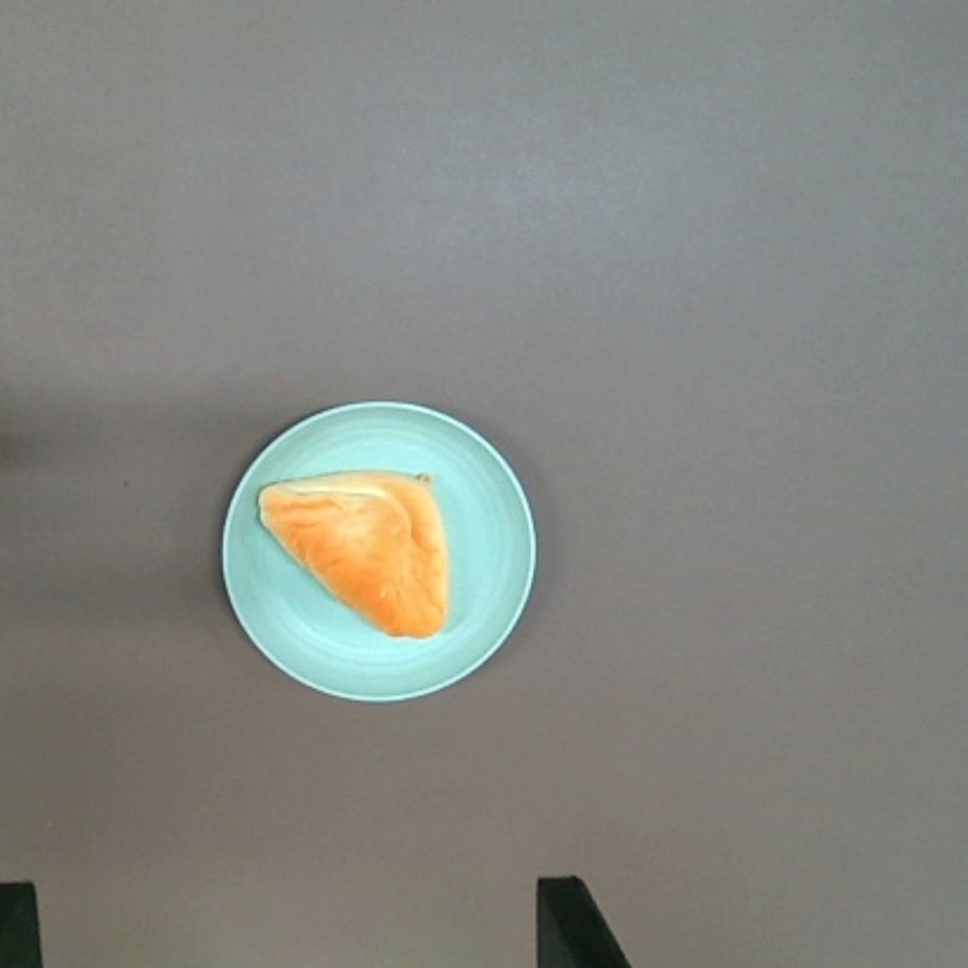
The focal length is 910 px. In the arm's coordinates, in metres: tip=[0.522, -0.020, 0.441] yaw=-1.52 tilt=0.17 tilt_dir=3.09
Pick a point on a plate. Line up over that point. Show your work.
Plate: at (496, 494)
Going straight down, the gripper lands at: (351, 448)
Error right in the image ≈ 0.092 m
Error up in the image ≈ -0.031 m
Image right, in the arm's axes = (cos(yaw), sin(yaw)) = (cos(-1.52), sin(-1.52)) = (0.051, -0.999)
Image up, in the arm's axes = (-sin(yaw), cos(yaw)) = (0.999, 0.051)
Move = error right · image right + error up · image up = 0.092 · (0.051, -0.999) + (-0.031) · (0.999, 0.051) = (-0.026, -0.093) m
Goal = tip + move = (0.522, -0.020) + (-0.026, -0.093) = (0.496, -0.113) m
Length of the move = √((-0.026)² + (-0.093)²) = 0.097 m
Lined up already (within 0.02 m)? 0.097 ≥ 0.02, so no
